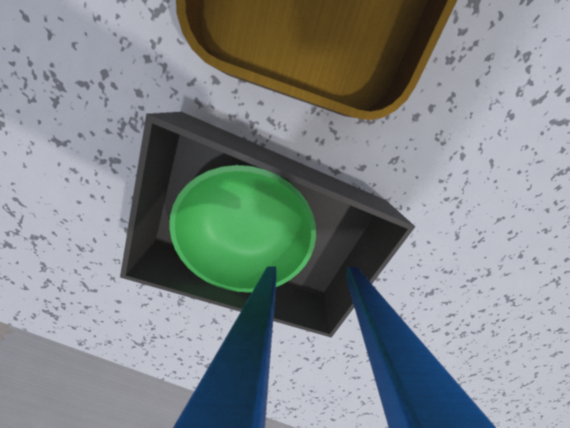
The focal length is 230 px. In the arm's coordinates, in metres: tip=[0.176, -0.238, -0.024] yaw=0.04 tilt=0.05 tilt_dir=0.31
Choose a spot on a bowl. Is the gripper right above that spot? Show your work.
Bowl: pixel (241, 227)
Going straight down, the gripper lands at: (304, 233)
Error right in the picture ≈ -0.042 m
Error up in the picture ≈ 0.000 m
Picture right, in the arm's axes = (cos(yaw), sin(yaw)) = (cos(0.04), sin(0.04)) = (0.999, 0.040)
Picture up, in the arm's axes = (-sin(yaw), cos(yaw)) = (-0.040, 0.999)
Move = error right × picture right + error up × picture up = -0.042 × (0.999, 0.040) + 0.000 × (-0.040, 0.999) = (-0.042, -0.002) m
Target = tip + move = (0.176, -0.238) + (-0.042, -0.002) = (0.134, -0.240) m
Distance to move = √((-0.042)² + (-0.002)²) = 0.042 m
Lined up (within 0.02 m)? 0.042 ≥ 0.02, so no
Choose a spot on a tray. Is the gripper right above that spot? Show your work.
Tray: pixel (335, 221)
Going straight down, the gripper lands at: (304, 233)
Error right in the picture ≈ 0.024 m
Error up in the picture ≈ 0.000 m
Picture right, in the arm's axes = (cos(yaw), sin(yaw)) = (cos(0.04), sin(0.04)) = (0.999, 0.040)
Picture up, in the arm's axes = (-sin(yaw), cos(yaw)) = (-0.040, 0.999)
Move = error right × picture right + error up × picture up = 0.024 × (0.999, 0.040) + 0.000 × (-0.040, 0.999) = (0.024, 0.001) m
Target = tip + move = (0.176, -0.238) + (0.024, 0.001) = (0.200, -0.237) m
Distance to move = √(0.024² + 0.001²) = 0.024 m
Lined up (within 0.02 m)? 0.024 ≥ 0.02, so no
